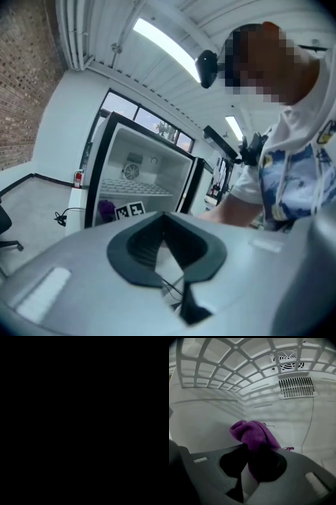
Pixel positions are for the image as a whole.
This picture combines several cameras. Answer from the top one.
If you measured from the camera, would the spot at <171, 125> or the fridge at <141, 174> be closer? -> The nearer one is the fridge at <141, 174>.
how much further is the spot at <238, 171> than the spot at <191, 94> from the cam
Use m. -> Just about 1.85 m.
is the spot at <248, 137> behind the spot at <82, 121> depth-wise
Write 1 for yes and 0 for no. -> 1
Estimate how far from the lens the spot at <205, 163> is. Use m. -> The spot at <205, 163> sits about 0.45 m away.
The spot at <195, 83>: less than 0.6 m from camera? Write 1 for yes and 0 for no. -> 0
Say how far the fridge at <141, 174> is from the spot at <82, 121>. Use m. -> Roughly 2.26 m.
